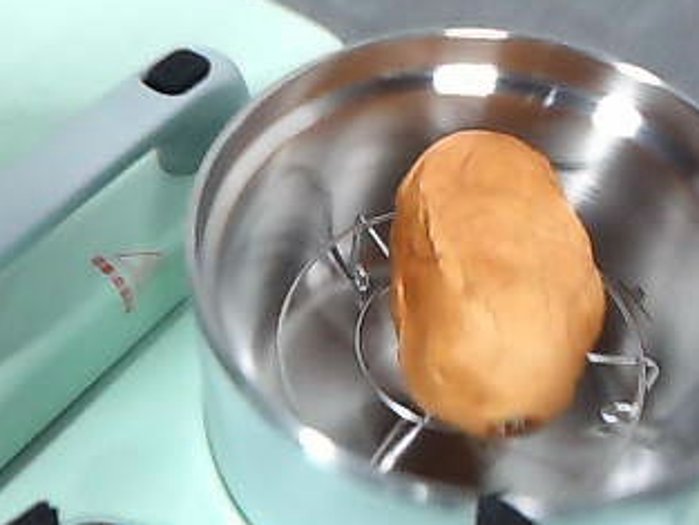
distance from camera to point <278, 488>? 25.5 centimeters
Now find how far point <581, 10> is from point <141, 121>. 32.1 centimeters
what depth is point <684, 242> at 28.4 centimeters
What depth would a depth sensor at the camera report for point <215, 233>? 26.6 centimeters
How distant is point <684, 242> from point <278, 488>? 12.9 centimeters
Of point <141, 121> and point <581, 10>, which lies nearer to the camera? point <141, 121>
